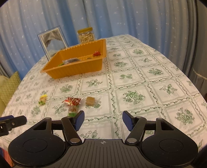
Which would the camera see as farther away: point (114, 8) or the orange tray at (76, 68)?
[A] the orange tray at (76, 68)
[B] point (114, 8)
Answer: [B]
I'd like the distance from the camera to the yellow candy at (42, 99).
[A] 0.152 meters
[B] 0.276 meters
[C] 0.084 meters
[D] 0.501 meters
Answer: [B]
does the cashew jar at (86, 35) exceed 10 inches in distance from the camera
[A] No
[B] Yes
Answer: [B]
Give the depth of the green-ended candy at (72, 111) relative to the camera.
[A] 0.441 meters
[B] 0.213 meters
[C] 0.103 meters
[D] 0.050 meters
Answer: [B]
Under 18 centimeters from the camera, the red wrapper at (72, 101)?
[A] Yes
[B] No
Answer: [B]
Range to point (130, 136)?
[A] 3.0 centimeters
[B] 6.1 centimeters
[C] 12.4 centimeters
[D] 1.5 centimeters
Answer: [B]
